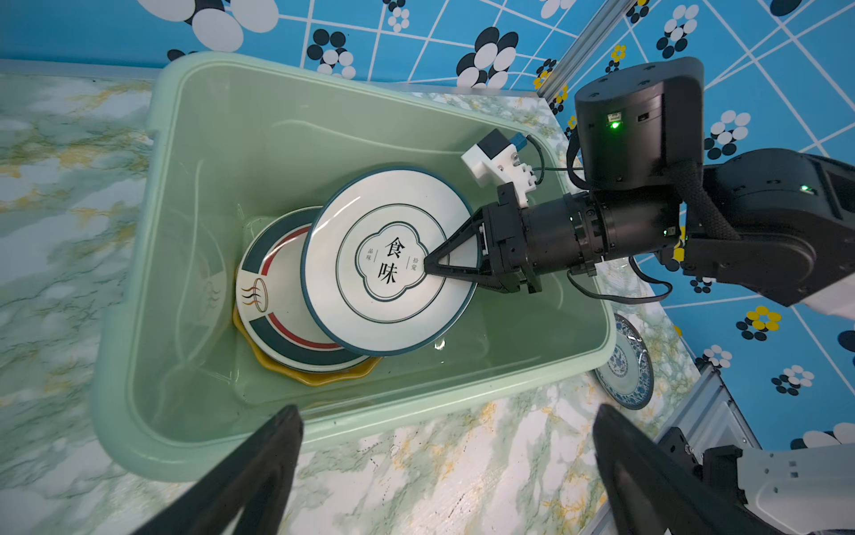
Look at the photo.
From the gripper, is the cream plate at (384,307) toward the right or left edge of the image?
Left.

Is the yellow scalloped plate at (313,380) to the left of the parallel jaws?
Yes.

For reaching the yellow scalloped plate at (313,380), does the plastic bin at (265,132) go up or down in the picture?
Down.

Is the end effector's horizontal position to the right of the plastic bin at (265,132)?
Yes.

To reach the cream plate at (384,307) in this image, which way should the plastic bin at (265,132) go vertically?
Down.

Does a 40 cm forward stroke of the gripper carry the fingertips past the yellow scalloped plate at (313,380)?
Yes.

